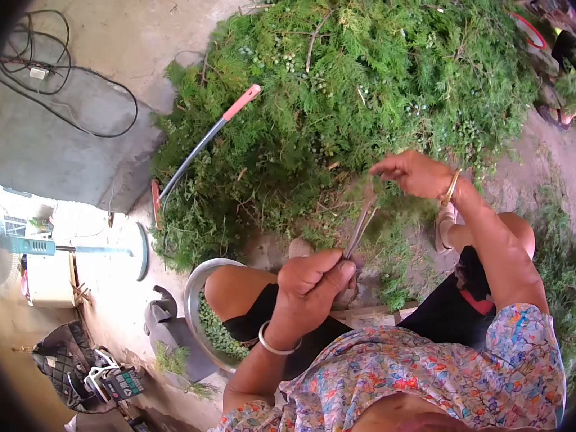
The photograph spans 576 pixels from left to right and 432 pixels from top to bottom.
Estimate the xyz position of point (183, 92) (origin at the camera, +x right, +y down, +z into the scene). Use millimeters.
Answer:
(-366, -417, 617)

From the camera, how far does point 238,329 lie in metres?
0.392

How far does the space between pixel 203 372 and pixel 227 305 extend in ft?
1.923

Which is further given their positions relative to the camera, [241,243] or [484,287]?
[241,243]

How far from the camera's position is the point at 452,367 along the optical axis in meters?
0.172

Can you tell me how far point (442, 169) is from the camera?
0.762ft

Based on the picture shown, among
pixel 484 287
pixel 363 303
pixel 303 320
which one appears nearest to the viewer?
pixel 303 320

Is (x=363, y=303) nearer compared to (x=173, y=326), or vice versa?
(x=363, y=303)

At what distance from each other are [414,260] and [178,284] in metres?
1.087

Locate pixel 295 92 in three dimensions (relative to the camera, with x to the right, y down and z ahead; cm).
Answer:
(1.7, -34.2, 54.6)

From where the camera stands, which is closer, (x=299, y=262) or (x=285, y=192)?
(x=299, y=262)

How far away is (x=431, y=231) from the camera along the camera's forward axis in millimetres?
625

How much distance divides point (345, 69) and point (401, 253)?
1.944 feet

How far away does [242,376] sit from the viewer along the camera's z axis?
0.260 m

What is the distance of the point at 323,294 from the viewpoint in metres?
0.201

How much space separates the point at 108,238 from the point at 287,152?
1.836 meters

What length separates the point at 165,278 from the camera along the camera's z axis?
1073 millimetres

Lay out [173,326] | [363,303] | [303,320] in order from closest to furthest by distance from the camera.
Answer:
1. [303,320]
2. [363,303]
3. [173,326]

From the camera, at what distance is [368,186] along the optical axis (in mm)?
734

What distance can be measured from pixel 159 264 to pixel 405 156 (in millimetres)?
1297

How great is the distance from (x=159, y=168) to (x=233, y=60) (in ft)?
1.900

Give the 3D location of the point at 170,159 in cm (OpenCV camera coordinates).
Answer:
(-51.5, -24.1, 84.5)

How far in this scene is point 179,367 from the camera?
65.9cm
